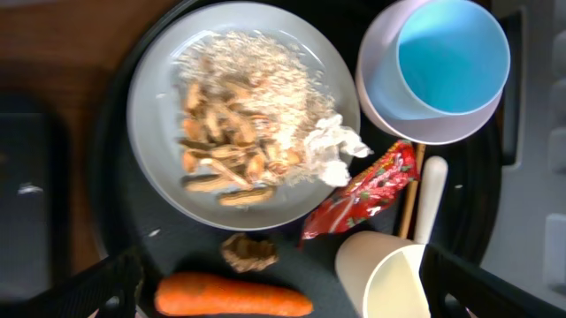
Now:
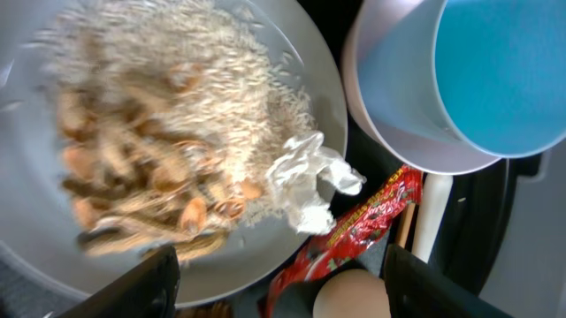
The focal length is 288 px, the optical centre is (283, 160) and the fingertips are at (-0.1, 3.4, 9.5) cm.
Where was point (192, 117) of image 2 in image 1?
[260, 103]
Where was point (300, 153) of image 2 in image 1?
[326, 130]
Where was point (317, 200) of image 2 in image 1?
[338, 158]
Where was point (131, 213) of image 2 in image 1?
[219, 158]
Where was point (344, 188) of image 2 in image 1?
[356, 152]
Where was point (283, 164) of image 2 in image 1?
[315, 138]
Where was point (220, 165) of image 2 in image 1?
[275, 135]
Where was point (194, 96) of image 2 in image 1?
[262, 91]
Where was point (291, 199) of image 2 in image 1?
[320, 159]
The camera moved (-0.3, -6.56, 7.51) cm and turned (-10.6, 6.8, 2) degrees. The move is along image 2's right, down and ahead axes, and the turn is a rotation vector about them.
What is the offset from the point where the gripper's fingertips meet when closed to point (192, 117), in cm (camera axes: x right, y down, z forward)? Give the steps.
Same point in image 1: (260, 103)
Lens distortion: small
With the camera's turn undone = (260, 103) rotated by (10.6, -6.8, -2) degrees = (220, 45)
Parallax in y = 45 - 117 = -72 px
Pixels from centre = 45 - 160 = -115 px
Depth = (focal length * move down - pixels from centre * move ahead) / parallax = (288 * (-6.56) - (-115) * 7.51) / (-72) = (-1889.28 - (-863.65)) / (-72) = -1025.63 / (-72) = 14.2 cm
Right of the camera = (x - centre x) * depth / focal length = (192 - 283) * 14.2 / 288 = -4.5 cm
Down from the camera = (y - centre y) * depth / focal length = (117 - 160) * 14.2 / 288 = -2.1 cm
From the fingertips = (right, down, depth) - fingertips = (-4.5, -2.1, 14.2) - (-0.1, 3.4, 9.5) = (-4.4, -5.5, 4.7) cm
Would closing now pinch that exact spot? no
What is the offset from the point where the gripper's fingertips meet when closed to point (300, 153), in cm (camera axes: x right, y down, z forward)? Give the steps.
Same point in image 1: (326, 130)
Lens distortion: small
With the camera's turn undone = (326, 130) rotated by (10.6, -6.8, -2) degrees = (290, 74)
Parallax in y = 74 - 153 = -79 px
Pixels from centre = 74 - 160 = -86 px
Depth = (focal length * move down - pixels from centre * move ahead) / parallax = (288 * (-6.56) - (-86) * 7.51) / (-79) = (-1889.28 - (-645.86)) / (-79) = -1243.42 / (-79) = 15.7 cm
Right of the camera = (x - centre x) * depth / focal length = (300 - 283) * 15.7 / 288 = 0.9 cm
Down from the camera = (y - centre y) * depth / focal length = (153 - 160) * 15.7 / 288 = -0.4 cm
From the fingertips = (right, down, depth) - fingertips = (0.9, -0.4, 15.7) - (-0.1, 3.4, 9.5) = (1.0, -3.8, 6.2) cm
Would closing now pinch that exact spot? no
